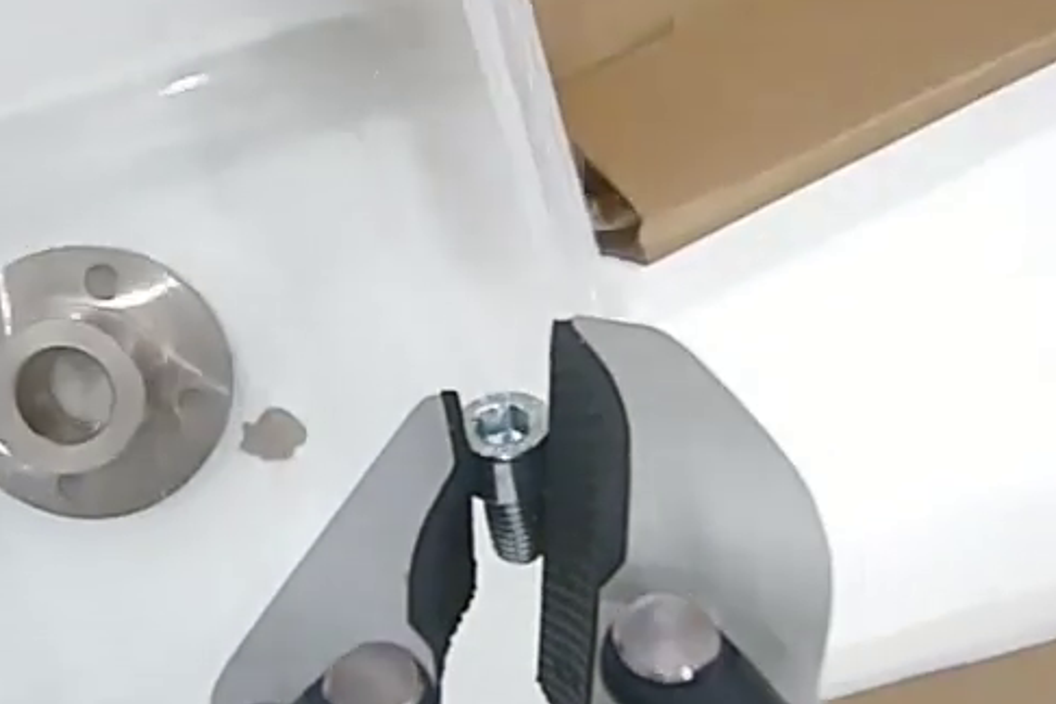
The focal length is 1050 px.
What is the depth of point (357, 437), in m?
0.227
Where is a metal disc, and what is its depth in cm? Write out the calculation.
Pixel: (88, 363)
Edge pixels: (78, 516), (98, 248)
Apparent size = sqrt((98 - 78)^2 + (516 - 248)^2) = 269 px
Real size: about 5.5 cm
Distance from the camera = focal length * real size / apparent size = 1050 * 5.5 / 269 = 21.5 cm
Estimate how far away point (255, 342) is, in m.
0.221
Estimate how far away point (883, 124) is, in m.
0.161
